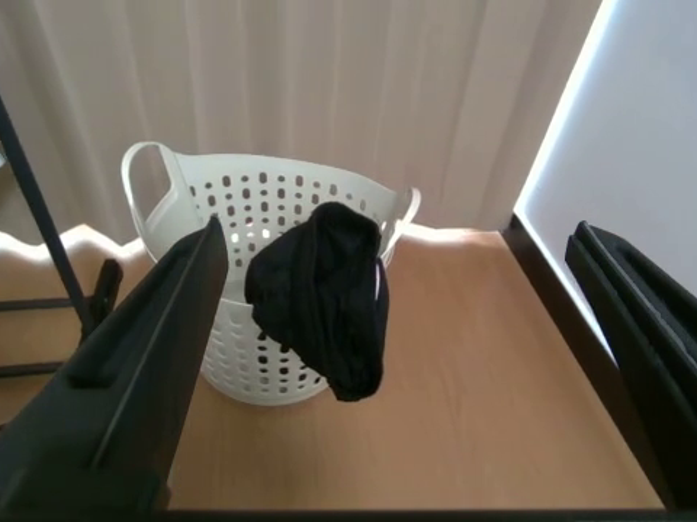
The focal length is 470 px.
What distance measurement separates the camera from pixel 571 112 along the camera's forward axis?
3.378ft

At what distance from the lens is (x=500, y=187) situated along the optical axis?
119.4cm

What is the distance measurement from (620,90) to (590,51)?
0.425 ft

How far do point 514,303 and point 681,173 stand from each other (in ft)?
1.53

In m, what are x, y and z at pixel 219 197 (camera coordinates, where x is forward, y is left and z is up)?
(0.900, 0.242, 0.120)

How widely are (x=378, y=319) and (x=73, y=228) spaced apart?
89.2cm

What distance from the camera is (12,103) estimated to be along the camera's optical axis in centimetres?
87.9

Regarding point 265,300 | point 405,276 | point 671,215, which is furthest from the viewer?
point 405,276

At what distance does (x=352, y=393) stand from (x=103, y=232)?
79.5 centimetres

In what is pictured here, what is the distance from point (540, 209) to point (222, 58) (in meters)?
0.81

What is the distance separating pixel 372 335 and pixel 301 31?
598 millimetres

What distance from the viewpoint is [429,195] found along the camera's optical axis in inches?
46.46

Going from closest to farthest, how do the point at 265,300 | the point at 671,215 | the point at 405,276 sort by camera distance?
the point at 265,300 → the point at 671,215 → the point at 405,276

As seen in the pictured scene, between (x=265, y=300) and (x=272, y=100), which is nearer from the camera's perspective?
(x=265, y=300)

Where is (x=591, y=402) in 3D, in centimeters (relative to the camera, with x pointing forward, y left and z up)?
(93.9, -50.3, -29.3)

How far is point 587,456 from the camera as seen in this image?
2.780ft

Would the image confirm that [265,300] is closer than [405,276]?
Yes

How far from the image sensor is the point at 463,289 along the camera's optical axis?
1148mm

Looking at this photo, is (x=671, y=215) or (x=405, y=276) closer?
(x=671, y=215)

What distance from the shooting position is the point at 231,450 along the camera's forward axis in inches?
31.41

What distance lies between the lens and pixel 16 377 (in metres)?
0.86

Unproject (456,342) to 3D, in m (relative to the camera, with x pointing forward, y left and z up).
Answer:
(1.016, -0.239, -0.180)

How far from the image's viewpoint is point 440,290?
1136 mm
